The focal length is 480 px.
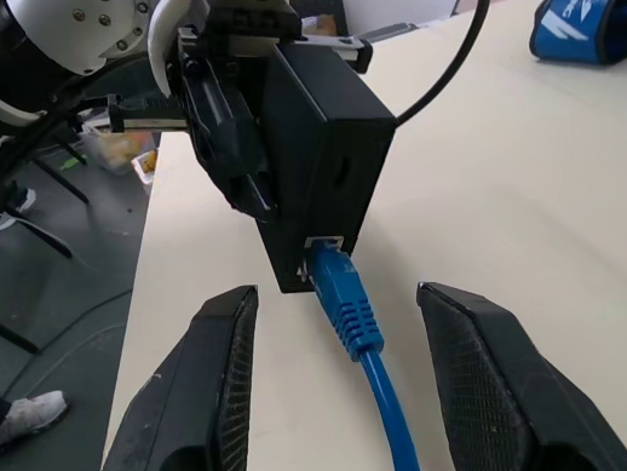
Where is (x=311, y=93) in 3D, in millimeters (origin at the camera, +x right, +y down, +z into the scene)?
(0, -33, 114)

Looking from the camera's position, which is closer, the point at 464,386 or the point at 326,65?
the point at 464,386

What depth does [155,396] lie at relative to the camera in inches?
2.50

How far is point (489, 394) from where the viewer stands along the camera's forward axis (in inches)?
2.68

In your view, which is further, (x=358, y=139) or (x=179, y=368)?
(x=358, y=139)

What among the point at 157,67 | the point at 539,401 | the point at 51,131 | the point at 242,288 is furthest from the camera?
the point at 51,131

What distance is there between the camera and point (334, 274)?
0.121 metres

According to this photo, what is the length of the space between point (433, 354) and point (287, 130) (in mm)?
65

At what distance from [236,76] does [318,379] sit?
0.467 ft

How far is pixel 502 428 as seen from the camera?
2.52 inches

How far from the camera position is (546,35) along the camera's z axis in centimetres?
46.1

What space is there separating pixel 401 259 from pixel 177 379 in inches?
9.06

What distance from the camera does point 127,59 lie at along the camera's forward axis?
255 mm

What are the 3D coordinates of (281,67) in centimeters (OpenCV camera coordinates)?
(-0.8, -4.3, 12.4)

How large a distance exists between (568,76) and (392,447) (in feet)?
1.473

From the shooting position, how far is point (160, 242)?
363mm

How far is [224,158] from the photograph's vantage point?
0.134 metres

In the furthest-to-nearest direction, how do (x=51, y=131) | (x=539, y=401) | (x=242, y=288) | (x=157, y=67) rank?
(x=51, y=131)
(x=157, y=67)
(x=242, y=288)
(x=539, y=401)

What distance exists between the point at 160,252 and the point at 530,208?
255 millimetres

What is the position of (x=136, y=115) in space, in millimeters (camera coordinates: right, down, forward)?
(-66, -45, 176)

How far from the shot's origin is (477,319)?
7.6cm

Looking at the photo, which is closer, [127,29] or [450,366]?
[450,366]

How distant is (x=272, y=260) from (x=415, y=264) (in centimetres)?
15.6
